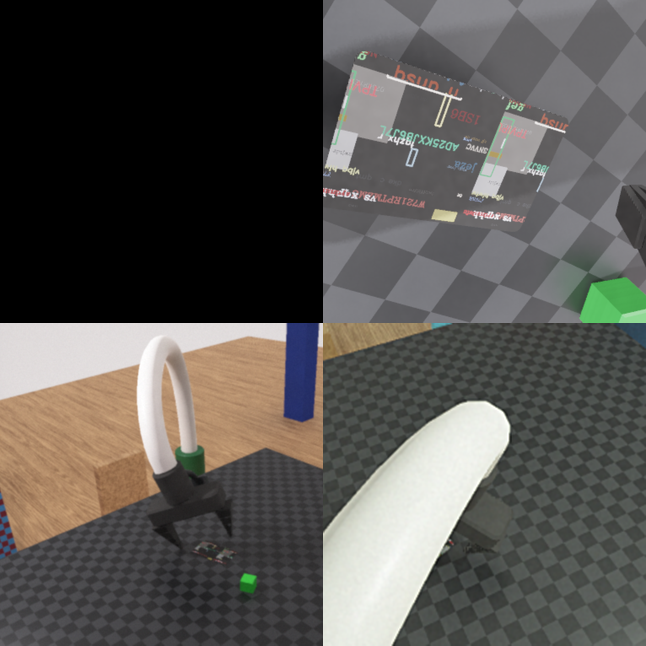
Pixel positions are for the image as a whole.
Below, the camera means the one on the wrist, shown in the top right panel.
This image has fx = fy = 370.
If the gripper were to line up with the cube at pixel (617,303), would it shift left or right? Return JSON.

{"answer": "right"}

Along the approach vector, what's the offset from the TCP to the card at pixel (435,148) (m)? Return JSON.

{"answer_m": 0.03}

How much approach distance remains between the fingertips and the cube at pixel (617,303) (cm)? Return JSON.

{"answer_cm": 4}

